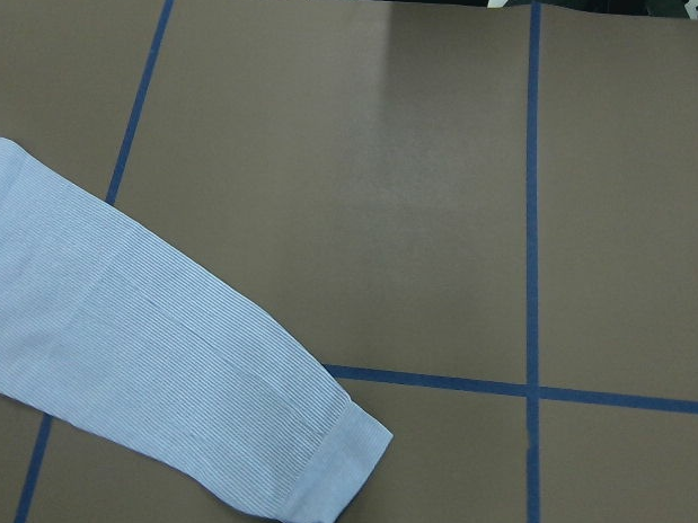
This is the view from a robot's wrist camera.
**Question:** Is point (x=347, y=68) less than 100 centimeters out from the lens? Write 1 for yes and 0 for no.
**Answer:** 1

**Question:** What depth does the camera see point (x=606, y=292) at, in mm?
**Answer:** Roughly 452 millimeters.

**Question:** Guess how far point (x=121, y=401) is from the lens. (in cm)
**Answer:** 43.9 centimeters, roughly.

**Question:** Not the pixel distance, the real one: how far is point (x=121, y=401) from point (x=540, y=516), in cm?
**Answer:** My estimate is 34.9 centimeters.

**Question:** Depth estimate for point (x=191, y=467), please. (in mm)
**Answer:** Looks like 419 millimeters.

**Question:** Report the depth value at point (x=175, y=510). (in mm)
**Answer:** It's 410 millimeters away.

